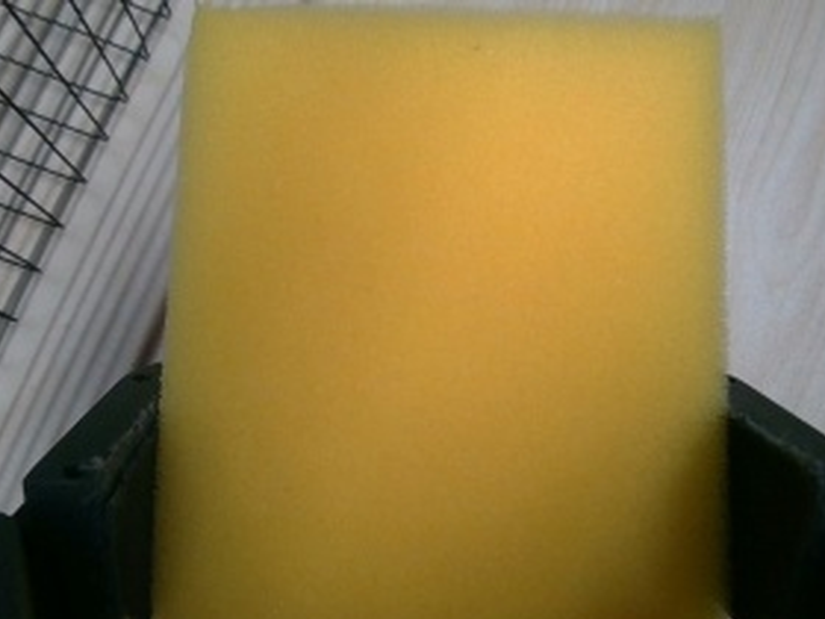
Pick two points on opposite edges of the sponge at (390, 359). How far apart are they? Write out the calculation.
True size ≈ 6.7 cm
Edge pixels: (166, 359), (723, 359)
Size in the image = 723 - 166 = 557 px
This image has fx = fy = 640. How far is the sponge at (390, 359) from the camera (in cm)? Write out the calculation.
Distance = focal length × true size / size in the image = 640 × 6.7 / 557 = 7.7 cm
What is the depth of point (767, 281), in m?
0.173
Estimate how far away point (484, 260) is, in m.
0.074
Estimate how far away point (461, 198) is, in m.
0.074
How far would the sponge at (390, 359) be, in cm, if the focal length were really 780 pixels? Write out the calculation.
Distance = focal length × true size / size in the image = 780 × 6.7 / 557 = 9.4 cm
